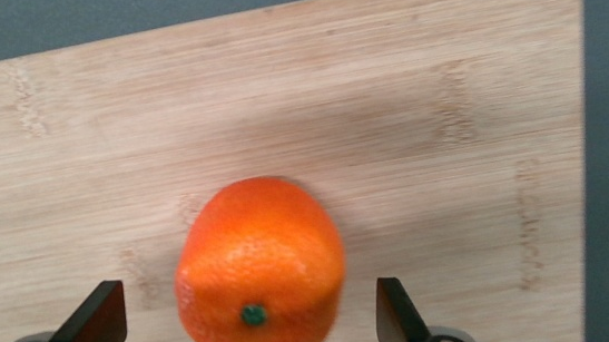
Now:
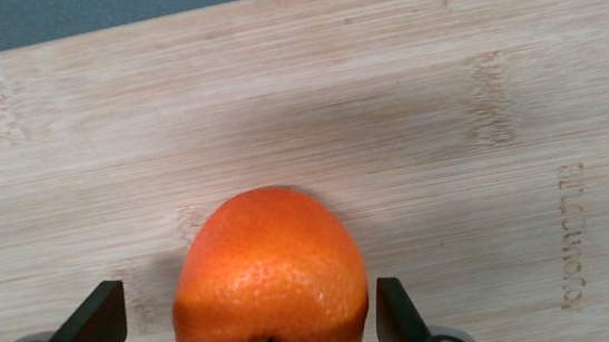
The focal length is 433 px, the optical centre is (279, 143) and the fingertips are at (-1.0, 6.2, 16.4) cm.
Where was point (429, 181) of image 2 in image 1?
[402, 173]
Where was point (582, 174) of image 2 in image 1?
[537, 168]
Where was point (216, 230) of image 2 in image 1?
[213, 211]
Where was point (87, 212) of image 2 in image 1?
[99, 198]
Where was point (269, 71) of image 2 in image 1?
[262, 75]
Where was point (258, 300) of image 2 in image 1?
[248, 269]
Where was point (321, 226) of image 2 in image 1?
[304, 209]
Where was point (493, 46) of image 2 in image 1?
[457, 55]
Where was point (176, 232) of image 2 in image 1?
[178, 217]
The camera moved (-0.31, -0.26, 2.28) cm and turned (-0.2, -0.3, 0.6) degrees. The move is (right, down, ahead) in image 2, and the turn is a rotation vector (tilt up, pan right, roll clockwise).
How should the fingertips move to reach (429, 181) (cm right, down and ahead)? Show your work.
Match in image 1: (402, 173)
Lens distortion: small
Without the rotation = (402, 173) rotated by (0.2, 0.3, -0.6) degrees = (405, 170)
Shift in x = 405 − 429 = -24 px
Pixels from centre = 405 − 279 = 126 px
Depth = (focal length × move right − pixels from centre × move ahead) / shift = (433 × (-0.31) − 126 × 2.28) / (-24) = (-134.23 − 287.28) / (-24) = -421.51 / (-24) = 17.6 cm
Right of the camera = (x − centre x) × depth / focal length = (429 − 279) × 17.6 / 433 = 6.1 cm
Down from the camera = (y − centre y) × depth / focal length = (181 − 143) × 17.6 / 433 = 1.5 cm
Offset = (right, down, depth) − fingertips = (6.1, 1.5, 17.6) − (-1.0, 6.2, 16.4) = (7.1, -4.7, 1.2) cm
Between the fingers? no
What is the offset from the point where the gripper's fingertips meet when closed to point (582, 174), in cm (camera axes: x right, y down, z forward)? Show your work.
Match in image 1: (537, 168)
Lens distortion: small
Without the rotation = (537, 168) rotated by (0.2, 0.3, -0.6) degrees = (540, 164)
Shift in x = 540 − 582 = -42 px
Pixels from centre = 540 − 279 = 261 px
Depth = (focal length × move right − pixels from centre × move ahead) / shift = (433 × (-0.31) − 261 × 2.28) / (-42) = (-134.23 − 595.08) / (-42) = -729.31 / (-42) = 17.4 cm
Right of the camera = (x − centre x) × depth / focal length = (582 − 279) × 17.4 / 433 = 12.2 cm
Down from the camera = (y − centre y) × depth / focal length = (174 − 143) × 17.4 / 433 = 1.2 cm
Offset = (right, down, depth) − fingertips = (12.2, 1.2, 17.4) − (-1.0, 6.2, 16.4) = (13.2, -5.0, 1.0) cm
Between the fingers? no
